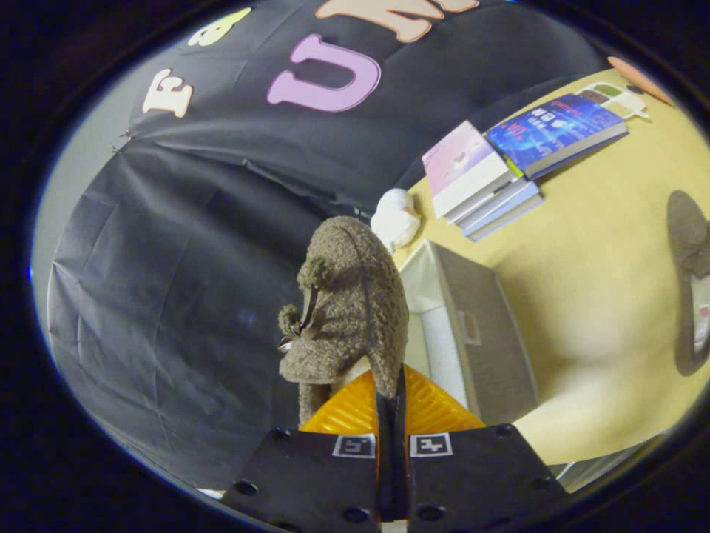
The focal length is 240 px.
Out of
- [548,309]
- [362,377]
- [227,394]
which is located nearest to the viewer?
[362,377]

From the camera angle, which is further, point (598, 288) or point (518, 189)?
point (518, 189)

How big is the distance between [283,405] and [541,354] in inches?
27.83

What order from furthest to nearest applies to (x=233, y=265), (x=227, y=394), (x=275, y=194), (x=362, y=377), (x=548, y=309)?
(x=275, y=194) > (x=233, y=265) > (x=227, y=394) > (x=548, y=309) > (x=362, y=377)

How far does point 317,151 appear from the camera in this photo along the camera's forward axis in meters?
0.764

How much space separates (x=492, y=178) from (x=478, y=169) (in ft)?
0.155

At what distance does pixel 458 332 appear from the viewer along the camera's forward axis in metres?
0.198

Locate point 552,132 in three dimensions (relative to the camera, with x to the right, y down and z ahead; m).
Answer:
(0.317, -0.272, 0.243)

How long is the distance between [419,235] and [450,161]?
0.232 m

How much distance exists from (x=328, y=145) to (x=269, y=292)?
591mm

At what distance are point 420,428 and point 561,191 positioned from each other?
432 millimetres

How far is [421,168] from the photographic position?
2.577ft

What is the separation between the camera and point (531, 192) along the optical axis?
300mm

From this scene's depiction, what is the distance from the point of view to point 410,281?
35.1 centimetres

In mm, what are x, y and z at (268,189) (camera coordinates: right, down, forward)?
(-335, -327, 835)

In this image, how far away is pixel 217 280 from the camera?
0.665 meters

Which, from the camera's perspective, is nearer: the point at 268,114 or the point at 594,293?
the point at 594,293

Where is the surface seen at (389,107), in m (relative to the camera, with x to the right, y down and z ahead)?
(0.078, -0.550, 0.578)

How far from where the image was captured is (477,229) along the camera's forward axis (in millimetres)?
392

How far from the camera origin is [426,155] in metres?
0.523

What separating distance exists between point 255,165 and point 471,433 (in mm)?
1004

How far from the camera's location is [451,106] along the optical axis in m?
0.535

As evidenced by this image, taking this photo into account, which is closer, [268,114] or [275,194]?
[268,114]
